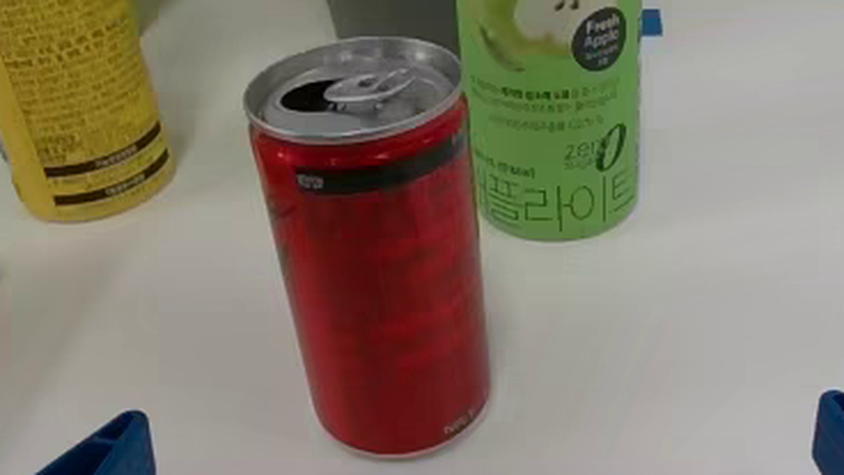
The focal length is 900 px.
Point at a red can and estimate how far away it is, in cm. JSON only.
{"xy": [368, 182], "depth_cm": 19.7}
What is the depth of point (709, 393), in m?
0.262
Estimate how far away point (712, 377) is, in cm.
26.7
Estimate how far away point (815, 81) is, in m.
0.425
